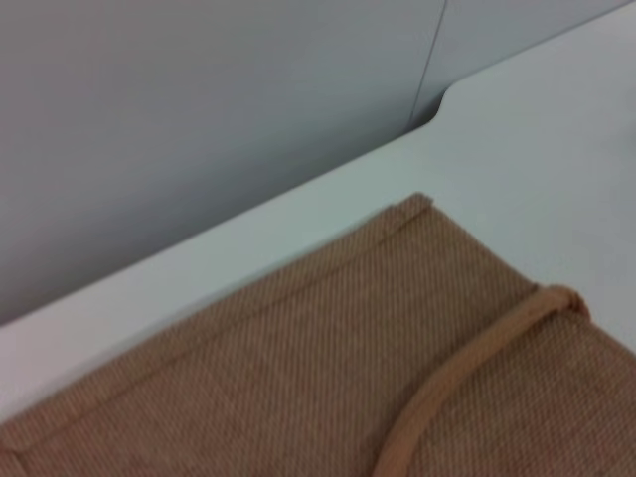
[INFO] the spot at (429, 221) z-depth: 36 cm
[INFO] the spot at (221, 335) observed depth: 29 cm
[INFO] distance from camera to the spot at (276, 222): 35 cm
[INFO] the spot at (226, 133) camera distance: 34 cm
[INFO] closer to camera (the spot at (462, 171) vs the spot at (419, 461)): The spot at (419, 461)
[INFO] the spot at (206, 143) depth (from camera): 34 cm
